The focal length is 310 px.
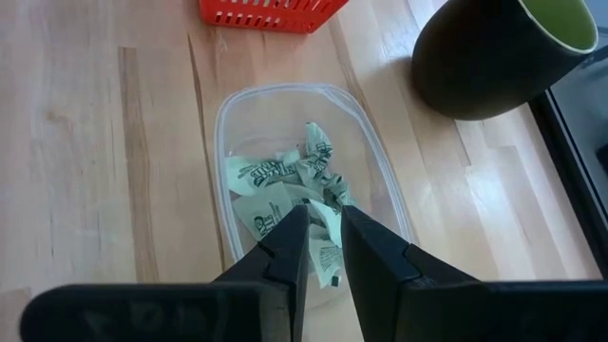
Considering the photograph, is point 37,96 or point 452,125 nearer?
point 37,96

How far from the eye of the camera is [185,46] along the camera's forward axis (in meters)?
0.21

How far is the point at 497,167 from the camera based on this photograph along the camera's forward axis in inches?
11.61

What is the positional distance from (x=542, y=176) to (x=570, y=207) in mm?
43

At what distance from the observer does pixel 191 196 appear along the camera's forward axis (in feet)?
0.60

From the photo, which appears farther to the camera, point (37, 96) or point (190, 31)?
point (190, 31)

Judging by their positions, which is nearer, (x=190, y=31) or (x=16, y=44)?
(x=16, y=44)

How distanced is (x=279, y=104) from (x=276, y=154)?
0.04 meters

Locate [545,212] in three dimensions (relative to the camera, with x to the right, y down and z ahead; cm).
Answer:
(23.8, 4.1, 30.1)

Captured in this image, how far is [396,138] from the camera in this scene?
0.26 m

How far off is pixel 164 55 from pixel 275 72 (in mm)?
76

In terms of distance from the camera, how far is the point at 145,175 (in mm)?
177

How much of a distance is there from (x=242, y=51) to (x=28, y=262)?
0.18 m

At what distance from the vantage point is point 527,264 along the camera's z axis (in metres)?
0.27

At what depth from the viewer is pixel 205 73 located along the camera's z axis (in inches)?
8.30

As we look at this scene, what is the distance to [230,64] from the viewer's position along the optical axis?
22.0 centimetres

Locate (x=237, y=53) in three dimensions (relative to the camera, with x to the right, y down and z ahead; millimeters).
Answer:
(-47, -85, 225)
